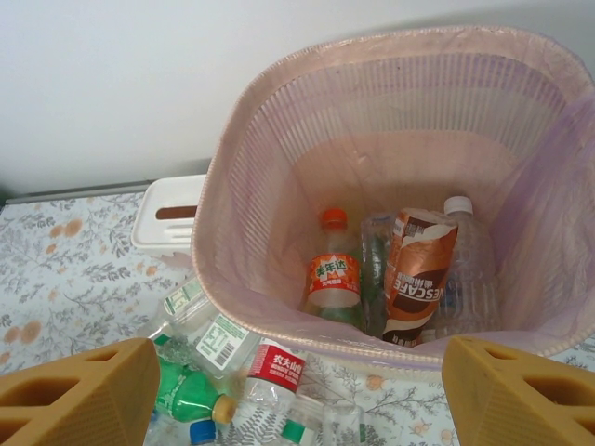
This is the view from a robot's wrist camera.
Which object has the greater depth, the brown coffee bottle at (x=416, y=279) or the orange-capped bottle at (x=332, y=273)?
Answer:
orange-capped bottle
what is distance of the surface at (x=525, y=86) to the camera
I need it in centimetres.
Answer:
27.2
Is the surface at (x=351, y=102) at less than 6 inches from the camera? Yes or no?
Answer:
No
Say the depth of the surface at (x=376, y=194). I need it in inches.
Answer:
17.6
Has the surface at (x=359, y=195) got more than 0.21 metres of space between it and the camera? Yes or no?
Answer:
Yes
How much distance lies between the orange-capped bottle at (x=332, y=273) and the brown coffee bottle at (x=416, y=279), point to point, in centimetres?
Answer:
9.4
